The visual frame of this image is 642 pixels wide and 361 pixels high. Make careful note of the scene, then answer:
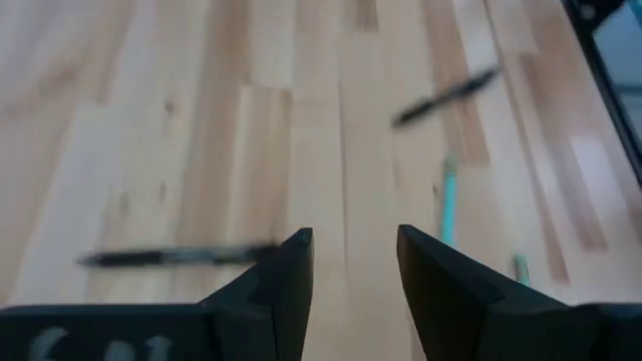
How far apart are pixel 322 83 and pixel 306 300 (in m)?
0.243

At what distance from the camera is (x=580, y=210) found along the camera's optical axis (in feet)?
0.910

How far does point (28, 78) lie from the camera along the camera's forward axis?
266 mm

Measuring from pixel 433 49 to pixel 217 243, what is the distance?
27.8 cm

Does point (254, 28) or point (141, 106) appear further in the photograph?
point (254, 28)

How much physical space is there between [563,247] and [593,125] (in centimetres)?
14.1

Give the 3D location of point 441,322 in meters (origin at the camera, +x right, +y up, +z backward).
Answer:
(0.027, -0.032, -0.075)

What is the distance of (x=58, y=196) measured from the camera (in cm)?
23.2

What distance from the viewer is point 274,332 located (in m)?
0.057

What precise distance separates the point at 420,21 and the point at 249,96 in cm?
20.4

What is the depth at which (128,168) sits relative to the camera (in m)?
0.246

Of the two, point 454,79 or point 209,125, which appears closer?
point 209,125

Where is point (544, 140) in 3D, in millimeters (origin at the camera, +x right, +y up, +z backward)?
(206, 40, -302)

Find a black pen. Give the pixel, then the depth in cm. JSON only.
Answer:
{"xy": [172, 257], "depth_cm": 22.4}

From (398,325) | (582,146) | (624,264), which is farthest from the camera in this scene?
(582,146)

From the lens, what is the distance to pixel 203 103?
0.275 metres

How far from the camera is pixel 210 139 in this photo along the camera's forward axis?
26.3cm

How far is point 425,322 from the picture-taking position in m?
0.084
